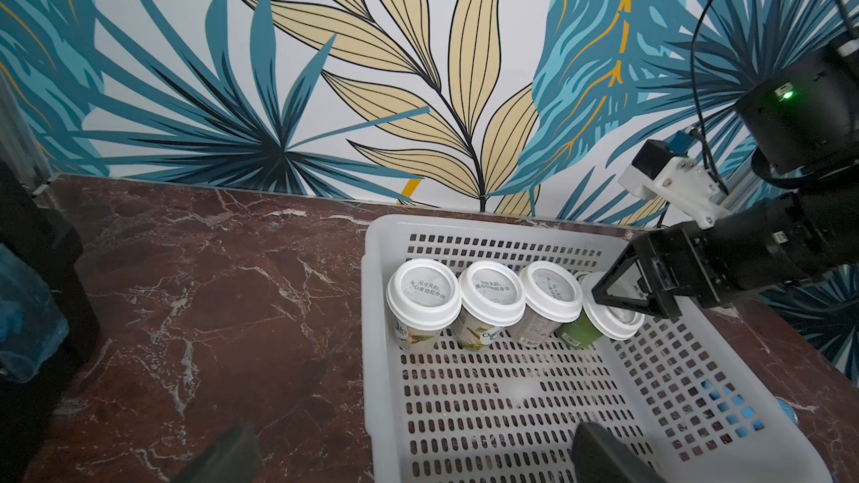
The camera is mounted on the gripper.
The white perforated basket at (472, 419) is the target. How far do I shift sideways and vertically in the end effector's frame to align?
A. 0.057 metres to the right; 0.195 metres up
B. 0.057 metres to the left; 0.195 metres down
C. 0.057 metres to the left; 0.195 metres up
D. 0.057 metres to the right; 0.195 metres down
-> D
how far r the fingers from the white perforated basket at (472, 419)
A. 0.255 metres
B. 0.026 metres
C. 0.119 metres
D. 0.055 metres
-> A
